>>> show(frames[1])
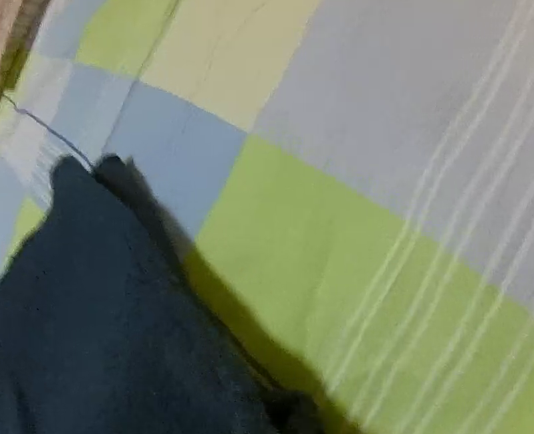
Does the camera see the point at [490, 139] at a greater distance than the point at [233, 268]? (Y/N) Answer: N
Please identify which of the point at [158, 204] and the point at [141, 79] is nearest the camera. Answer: the point at [158, 204]
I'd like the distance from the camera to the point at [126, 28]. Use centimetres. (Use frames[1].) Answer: 38.7 cm
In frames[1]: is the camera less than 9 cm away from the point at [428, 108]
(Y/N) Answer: N
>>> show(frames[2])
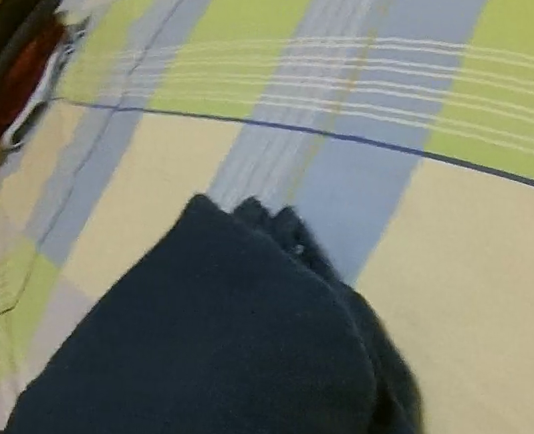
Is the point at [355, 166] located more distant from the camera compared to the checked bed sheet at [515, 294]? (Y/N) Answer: Y
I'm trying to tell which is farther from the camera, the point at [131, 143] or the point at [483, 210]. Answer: the point at [131, 143]
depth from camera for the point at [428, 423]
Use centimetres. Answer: 21.3 cm
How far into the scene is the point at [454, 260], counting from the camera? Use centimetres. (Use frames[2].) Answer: 24.2 cm
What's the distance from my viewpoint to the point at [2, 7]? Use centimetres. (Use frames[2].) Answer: 66.8 cm
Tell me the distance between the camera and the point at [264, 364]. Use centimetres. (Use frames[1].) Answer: 17.9 cm
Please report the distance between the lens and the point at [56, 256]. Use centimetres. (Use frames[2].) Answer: 50.6 cm
